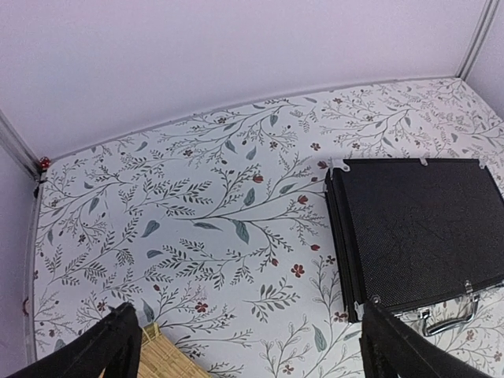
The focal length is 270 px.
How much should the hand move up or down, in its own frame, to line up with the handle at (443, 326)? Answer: Down 19.0 cm
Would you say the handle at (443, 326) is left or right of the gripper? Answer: Right
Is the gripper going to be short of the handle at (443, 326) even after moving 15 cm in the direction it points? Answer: No
